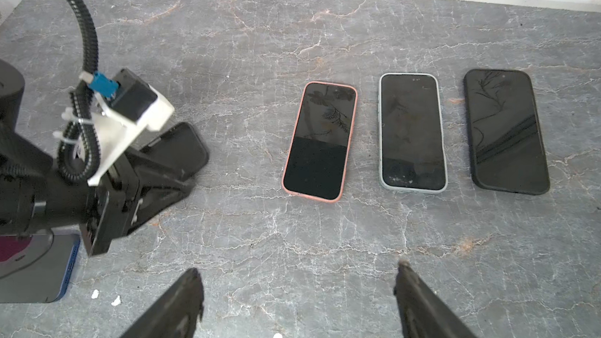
Q: Does a leftward nudge carry the whole phone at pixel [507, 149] away from the centre or toward the centre of the image?
A: Toward the centre
Q: In a 1x2 grid whose cells are indexed by decreasing x, which cell contains the whole phone, column 0 or column 1?
A: Column 0
